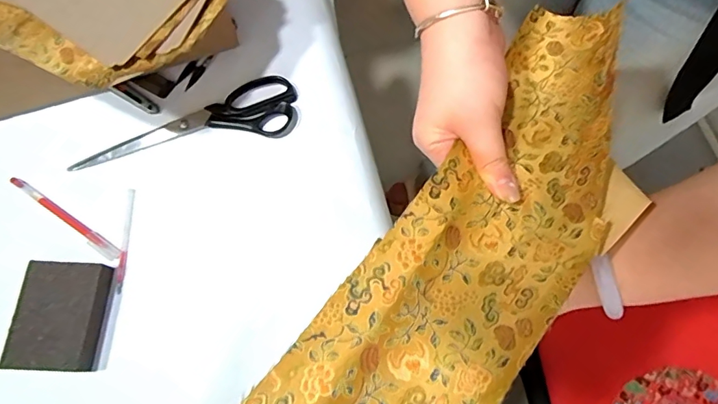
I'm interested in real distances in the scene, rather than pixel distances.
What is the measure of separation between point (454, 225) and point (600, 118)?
0.128 m

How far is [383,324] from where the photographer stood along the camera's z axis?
0.291 meters

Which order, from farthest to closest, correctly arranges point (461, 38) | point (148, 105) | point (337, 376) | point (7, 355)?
1. point (148, 105)
2. point (7, 355)
3. point (461, 38)
4. point (337, 376)

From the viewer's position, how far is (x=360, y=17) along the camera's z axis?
152.6 cm

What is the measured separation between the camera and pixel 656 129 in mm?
561

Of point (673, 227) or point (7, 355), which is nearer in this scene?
point (673, 227)

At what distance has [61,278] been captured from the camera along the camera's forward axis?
1.457 ft

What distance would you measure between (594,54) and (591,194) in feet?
0.399

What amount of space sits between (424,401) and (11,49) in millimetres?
465

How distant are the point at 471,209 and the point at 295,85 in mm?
304

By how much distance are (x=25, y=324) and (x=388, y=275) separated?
0.351 metres

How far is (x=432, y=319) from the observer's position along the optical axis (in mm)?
302

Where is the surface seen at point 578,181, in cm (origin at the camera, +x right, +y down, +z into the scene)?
(15.1, -1.4, 32.0)

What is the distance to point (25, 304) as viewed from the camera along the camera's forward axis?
1.424 feet

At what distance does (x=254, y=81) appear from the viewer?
1.743ft

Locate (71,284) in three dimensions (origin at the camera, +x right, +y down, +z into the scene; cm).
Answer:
(-26.8, 7.7, 44.2)

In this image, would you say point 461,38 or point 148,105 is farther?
point 148,105

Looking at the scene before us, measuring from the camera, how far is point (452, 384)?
0.920ft

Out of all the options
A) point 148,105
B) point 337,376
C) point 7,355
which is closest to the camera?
point 337,376

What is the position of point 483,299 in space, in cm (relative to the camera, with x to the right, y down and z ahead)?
(8.1, 6.3, 30.3)

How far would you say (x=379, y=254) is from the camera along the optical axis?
0.997 ft

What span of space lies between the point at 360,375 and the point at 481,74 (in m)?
0.210

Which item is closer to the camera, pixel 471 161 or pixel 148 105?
pixel 471 161
